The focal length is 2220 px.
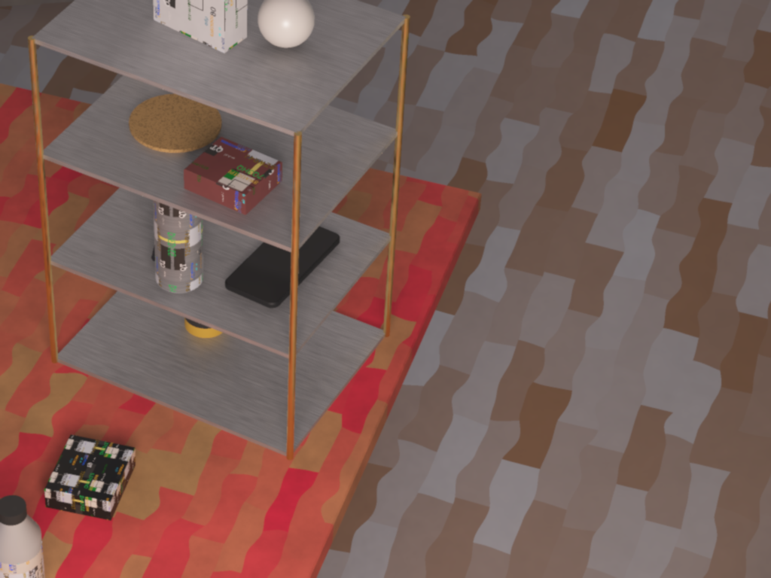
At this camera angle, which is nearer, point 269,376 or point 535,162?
point 269,376

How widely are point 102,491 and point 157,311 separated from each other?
32.4 centimetres

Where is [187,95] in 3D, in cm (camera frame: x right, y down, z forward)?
(-20.0, -19.5, 224.3)

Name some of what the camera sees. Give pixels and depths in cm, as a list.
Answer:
- can [178,249]: 242.0 cm

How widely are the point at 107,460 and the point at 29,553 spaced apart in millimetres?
214

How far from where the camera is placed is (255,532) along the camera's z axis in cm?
241.8

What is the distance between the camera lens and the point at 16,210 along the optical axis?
2808 mm

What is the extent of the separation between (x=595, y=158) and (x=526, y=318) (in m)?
0.480

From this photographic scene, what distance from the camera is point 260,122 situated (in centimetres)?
221.7

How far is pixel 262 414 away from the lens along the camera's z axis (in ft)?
8.356

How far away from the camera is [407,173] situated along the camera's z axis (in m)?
4.115

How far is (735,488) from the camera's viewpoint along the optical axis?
3548 millimetres

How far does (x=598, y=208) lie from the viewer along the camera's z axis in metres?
4.064

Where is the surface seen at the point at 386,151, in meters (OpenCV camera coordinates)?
(0.002, -0.257, 4.161)

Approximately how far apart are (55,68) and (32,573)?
2.174m

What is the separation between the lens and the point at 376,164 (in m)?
4.131

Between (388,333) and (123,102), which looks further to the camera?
(388,333)

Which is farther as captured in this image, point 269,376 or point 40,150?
point 269,376
